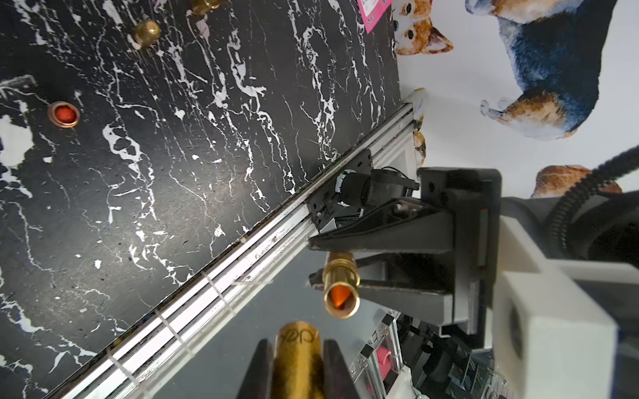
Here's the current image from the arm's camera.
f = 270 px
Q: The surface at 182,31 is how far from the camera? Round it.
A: About 12 inches.
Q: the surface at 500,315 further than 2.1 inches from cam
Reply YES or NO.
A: YES.
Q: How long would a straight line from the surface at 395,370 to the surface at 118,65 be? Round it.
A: About 39 inches.
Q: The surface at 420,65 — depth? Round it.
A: About 26 inches.
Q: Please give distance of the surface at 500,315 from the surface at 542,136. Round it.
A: About 24 inches.
